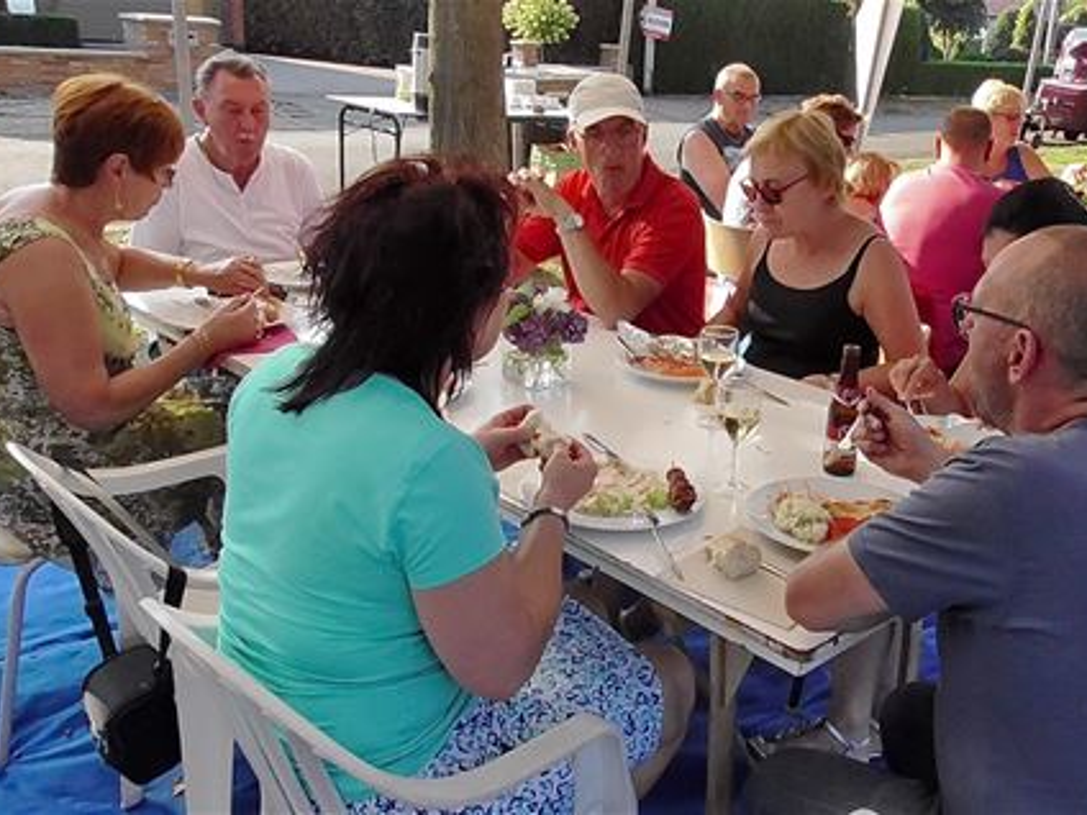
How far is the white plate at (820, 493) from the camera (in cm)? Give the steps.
Opposite edges: (741, 509), (898, 497)
True span ≈ 28.4 cm
Apparent span = sqrt((898 - 741)^2 + (509 - 497)^2) = 157 px
Focal length ≈ 1040 px
Depth = focal length * true span / apparent span = 1040 * 28.4 / 157 = 188.1 cm
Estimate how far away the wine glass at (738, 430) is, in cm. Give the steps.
Opposite edges: (723, 378), (739, 487)
True span ≈ 21.2 cm
Apparent span = sqrt((739 - 723)^2 + (487 - 378)^2) = 110 px
Depth = focal length * true span / apparent span = 1040 * 21.2 / 110 = 200.4 cm
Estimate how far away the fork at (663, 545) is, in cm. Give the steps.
Opposite edges: (647, 511), (679, 580)
True span ≈ 12.8 cm
Apparent span = sqrt((679 - 647)^2 + (580 - 511)^2) = 76 px
Depth = focal length * true span / apparent span = 1040 * 12.8 / 76 = 175.2 cm
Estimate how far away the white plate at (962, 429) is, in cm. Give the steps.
Opposite edges: (916, 415), (999, 434)
True span ≈ 18.6 cm
Apparent span = sqrt((999 - 916)^2 + (434 - 415)^2) = 85 px
Depth = focal length * true span / apparent span = 1040 * 18.6 / 85 = 227.6 cm
